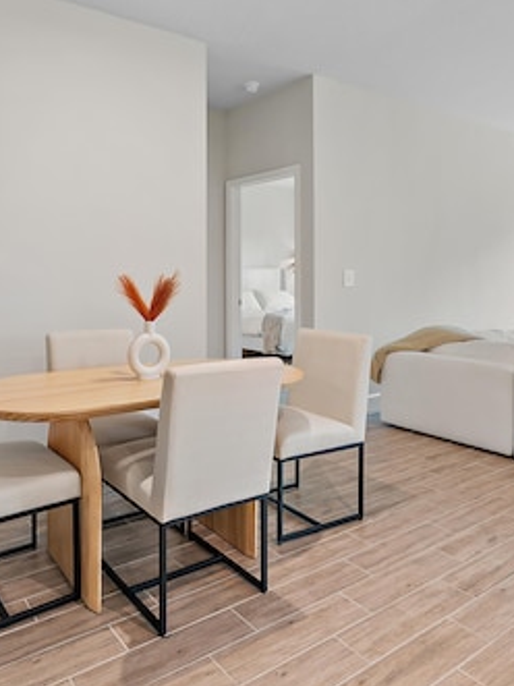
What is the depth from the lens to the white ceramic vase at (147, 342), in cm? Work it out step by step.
Edges: (148, 321), (148, 379)
Actual size across the view ≈ 24.3 cm
Size in pixels = 379 - 321 = 58 px
Focal length ≈ 570 px
Depth = focal length * actual size / size in pixels = 570 * 24.3 / 58 = 238.8 cm
